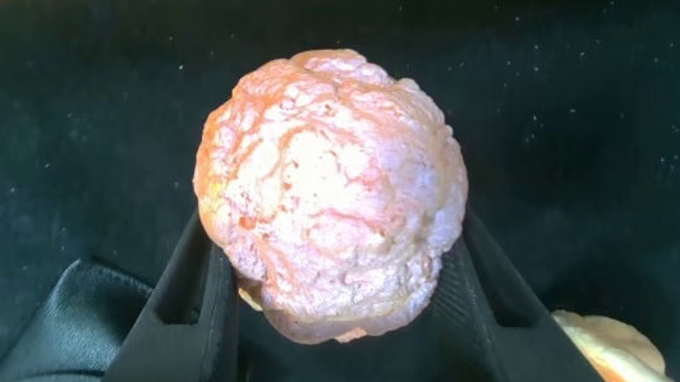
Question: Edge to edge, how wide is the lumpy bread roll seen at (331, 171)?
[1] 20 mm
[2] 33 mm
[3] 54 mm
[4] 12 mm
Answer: 3

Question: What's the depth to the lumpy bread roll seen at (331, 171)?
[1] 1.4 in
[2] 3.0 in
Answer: 2

